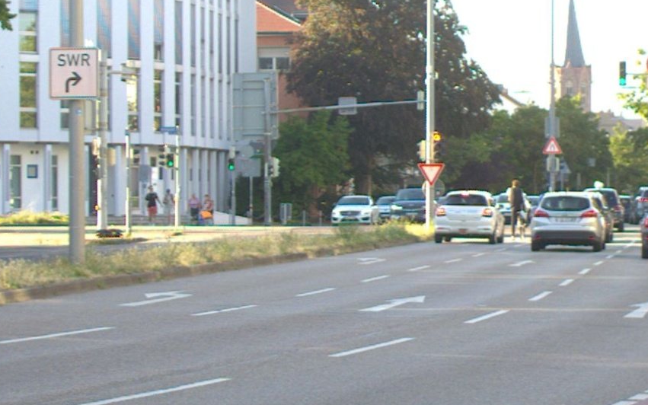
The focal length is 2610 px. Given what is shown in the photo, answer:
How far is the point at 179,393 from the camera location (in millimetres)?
18463

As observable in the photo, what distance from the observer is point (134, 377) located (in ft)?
65.3

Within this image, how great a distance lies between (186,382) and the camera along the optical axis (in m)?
19.4

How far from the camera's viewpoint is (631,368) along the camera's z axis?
2200cm

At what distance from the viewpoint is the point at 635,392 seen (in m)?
19.2

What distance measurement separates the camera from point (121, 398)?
1777cm
